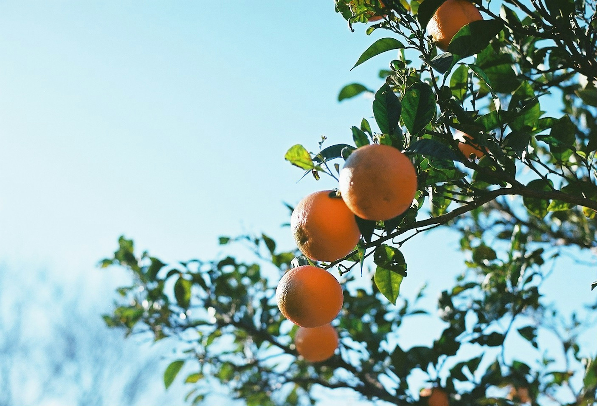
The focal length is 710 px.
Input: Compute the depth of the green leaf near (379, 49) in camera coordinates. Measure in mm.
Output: The camera is 786 millimeters from the green leaf near (379, 49).
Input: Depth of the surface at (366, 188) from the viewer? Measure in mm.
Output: It's roughly 635 millimeters from the lens.
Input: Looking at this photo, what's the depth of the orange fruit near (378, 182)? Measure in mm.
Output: Approximately 628 millimeters.
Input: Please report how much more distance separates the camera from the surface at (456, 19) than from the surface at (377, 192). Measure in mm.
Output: Around 135 millimeters deeper.
